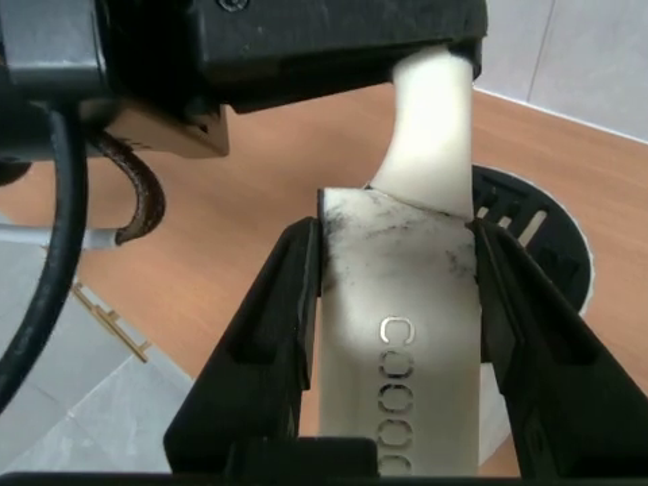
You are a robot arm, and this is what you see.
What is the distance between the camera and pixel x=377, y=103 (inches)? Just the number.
27.3
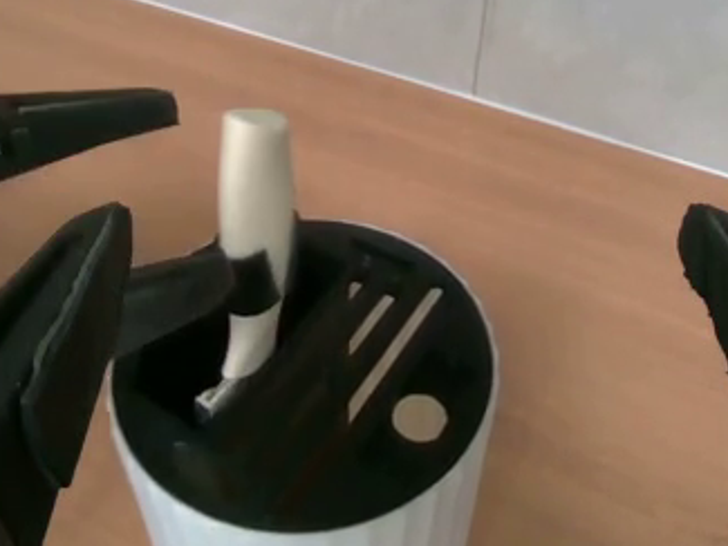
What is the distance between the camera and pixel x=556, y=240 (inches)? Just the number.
22.8
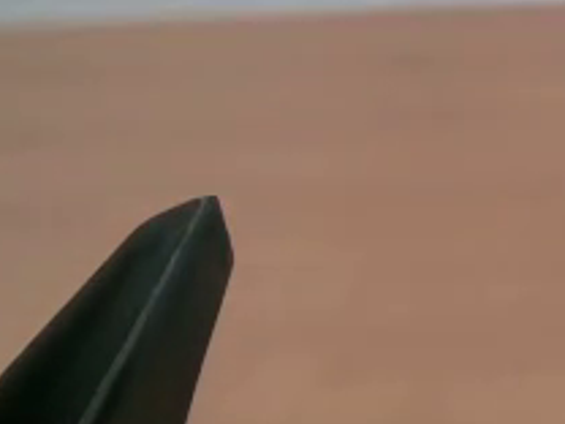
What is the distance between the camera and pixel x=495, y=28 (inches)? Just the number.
30.6
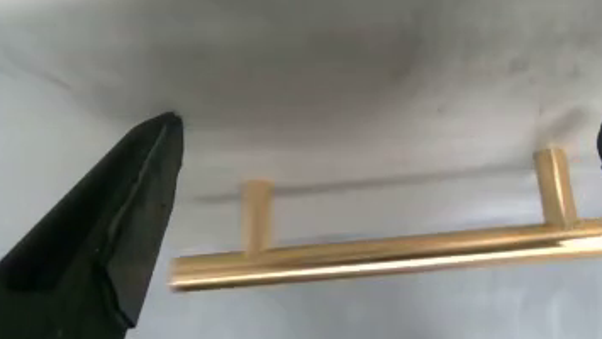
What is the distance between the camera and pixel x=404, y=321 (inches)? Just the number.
22.1
